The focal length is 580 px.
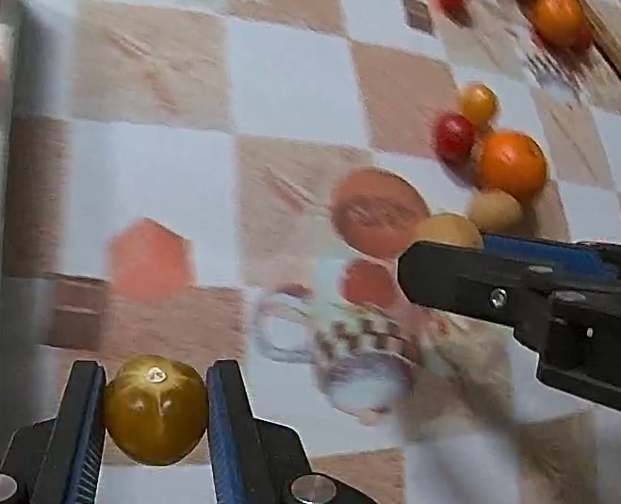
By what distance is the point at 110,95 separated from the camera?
213 millimetres

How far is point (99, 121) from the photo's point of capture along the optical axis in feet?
0.68

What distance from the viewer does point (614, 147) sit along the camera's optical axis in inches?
14.29

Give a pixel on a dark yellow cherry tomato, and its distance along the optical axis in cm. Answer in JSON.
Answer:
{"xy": [155, 421], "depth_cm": 10.8}

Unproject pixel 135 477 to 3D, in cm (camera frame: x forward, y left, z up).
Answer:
(17.6, 5.4, -7.5)

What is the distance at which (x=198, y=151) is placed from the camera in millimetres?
222

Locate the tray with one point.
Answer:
(4,187)

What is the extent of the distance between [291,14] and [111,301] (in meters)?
0.17

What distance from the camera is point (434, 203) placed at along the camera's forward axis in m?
0.27

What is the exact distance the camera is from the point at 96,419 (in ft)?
0.32

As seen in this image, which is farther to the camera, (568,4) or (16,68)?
(568,4)

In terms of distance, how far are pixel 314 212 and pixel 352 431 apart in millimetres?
88

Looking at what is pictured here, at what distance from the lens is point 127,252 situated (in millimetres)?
197

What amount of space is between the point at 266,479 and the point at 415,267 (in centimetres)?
10.3

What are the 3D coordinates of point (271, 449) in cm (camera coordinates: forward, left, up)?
(9.6, 0.5, -3.4)

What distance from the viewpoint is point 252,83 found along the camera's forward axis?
244 millimetres

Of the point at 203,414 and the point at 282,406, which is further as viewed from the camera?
the point at 282,406

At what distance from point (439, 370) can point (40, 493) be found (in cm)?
19.3

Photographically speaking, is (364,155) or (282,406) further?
(364,155)
